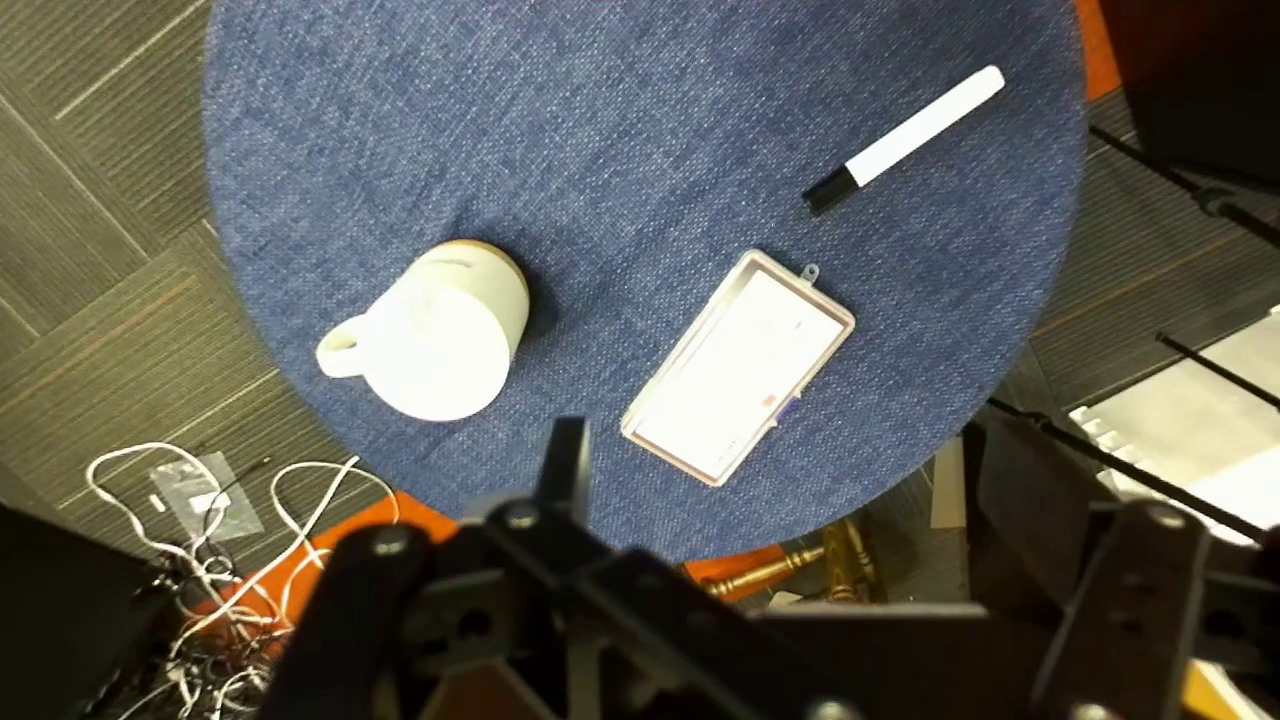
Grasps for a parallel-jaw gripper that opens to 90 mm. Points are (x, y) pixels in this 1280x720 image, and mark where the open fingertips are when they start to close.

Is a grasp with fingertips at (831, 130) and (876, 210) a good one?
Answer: Yes

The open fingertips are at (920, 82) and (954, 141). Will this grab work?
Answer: Yes

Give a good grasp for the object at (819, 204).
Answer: [[881, 116], [910, 165]]

